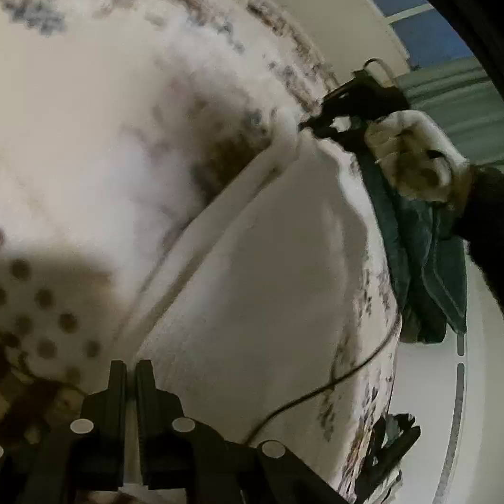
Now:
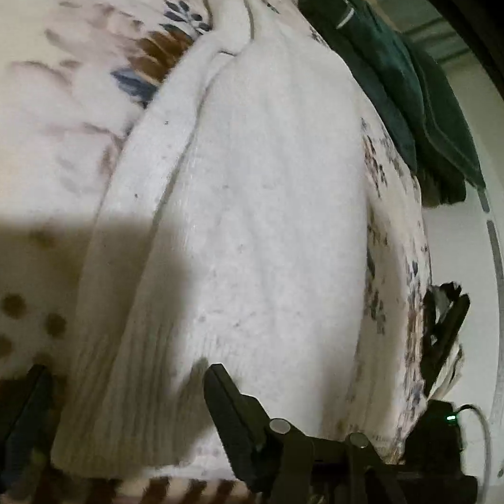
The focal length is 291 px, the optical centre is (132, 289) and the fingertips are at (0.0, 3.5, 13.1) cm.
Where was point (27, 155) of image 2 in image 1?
[115, 211]
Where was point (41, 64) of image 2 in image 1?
[144, 137]
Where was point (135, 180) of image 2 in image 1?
[180, 261]
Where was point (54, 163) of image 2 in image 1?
[131, 226]
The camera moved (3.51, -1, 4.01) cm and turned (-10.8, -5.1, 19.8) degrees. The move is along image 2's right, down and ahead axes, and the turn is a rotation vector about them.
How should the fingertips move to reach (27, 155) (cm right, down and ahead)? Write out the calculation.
In image 1: (115, 211)
Lens distortion: too large to triangulate
Estimated depth ≈ 12.8 cm
Right of the camera ≈ -5.2 cm
Down from the camera ≈ -6.7 cm
Offset = (right, down, depth) − fingertips = (-5.2, -6.7, 12.8) − (0.0, 3.5, 13.1) = (-5.2, -10.2, -0.3) cm
Would the fingertips close on that exact spot? no
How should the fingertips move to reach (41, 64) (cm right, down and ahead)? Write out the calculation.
In image 1: (144, 137)
Lens distortion: too large to triangulate
Estimated depth ≈ 13.3 cm
Right of the camera ≈ -5.6 cm
Down from the camera ≈ -13.9 cm
Offset = (right, down, depth) − fingertips = (-5.6, -13.9, 13.3) − (0.0, 3.5, 13.1) = (-5.6, -17.4, 0.2) cm
Would the fingertips close on that exact spot? no
